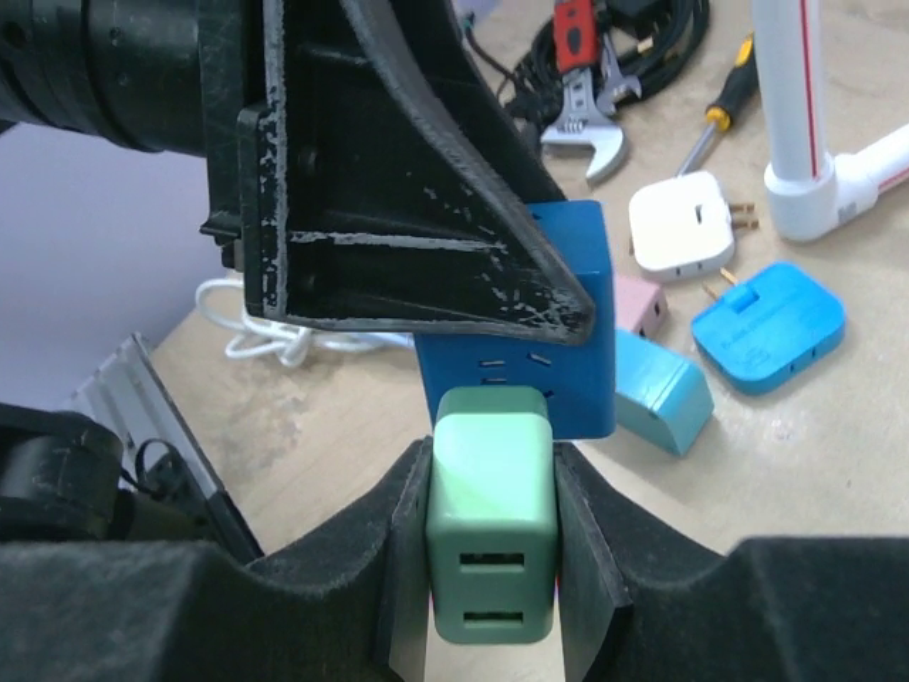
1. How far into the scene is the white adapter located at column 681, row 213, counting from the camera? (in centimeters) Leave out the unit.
37.0
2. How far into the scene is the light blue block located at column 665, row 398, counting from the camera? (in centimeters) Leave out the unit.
27.8
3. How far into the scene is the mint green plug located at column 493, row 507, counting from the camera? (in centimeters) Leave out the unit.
11.5
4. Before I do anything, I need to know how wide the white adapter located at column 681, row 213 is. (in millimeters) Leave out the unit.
58
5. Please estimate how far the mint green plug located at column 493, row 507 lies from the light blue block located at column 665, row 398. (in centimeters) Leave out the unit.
18.0
